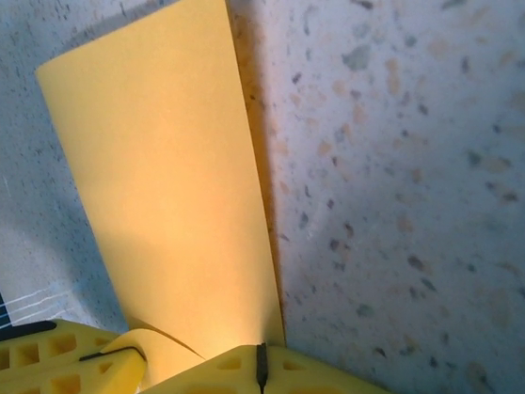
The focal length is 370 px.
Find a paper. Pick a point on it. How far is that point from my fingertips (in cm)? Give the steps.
Where the fingertips would meet: at (263, 366), depth ~ 9.3 cm
Paper: at (145, 102), depth ~ 9.7 cm
Ahead = object depth - fingertip depth = 9.7 - 9.3 = 0.4 cm
Right of the fingertips ~ -3.1 cm
Down from the fingertips ~ -6.8 cm
Distance = sqrt(ahead**2 + right**2 + down**2) = sqrt(0.4**2 + (-3.1)**2 + (-6.8)**2) = 7.5 cm
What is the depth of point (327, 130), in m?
0.063
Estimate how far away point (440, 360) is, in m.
0.060
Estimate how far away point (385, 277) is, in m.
0.063
